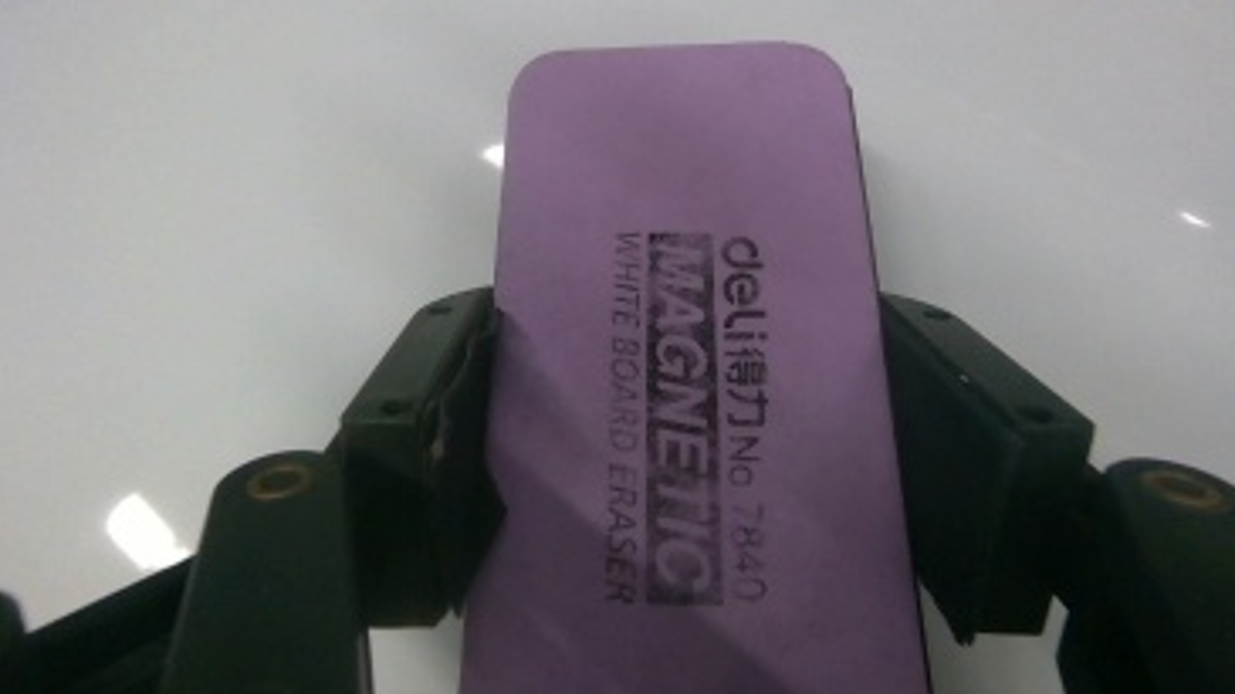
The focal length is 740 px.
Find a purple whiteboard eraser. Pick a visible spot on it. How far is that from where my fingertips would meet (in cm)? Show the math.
Where the fingertips would meet: pixel (662, 353), depth ≈ 11.2 cm
Purple whiteboard eraser: pixel (691, 590), depth ≈ 7.5 cm
Ahead = object depth - fingertip depth = 7.5 - 11.2 = -3.7 cm
Right of the fingertips ≈ 0.0 cm
Down from the fingertips ≈ 2.2 cm
Total distance = √(ahead² + right² + down²) = √((-3.7)² + 0.0² + 2.2²) = 4.3 cm
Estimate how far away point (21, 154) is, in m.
0.149
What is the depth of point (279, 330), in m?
0.130
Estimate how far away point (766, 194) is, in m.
0.089
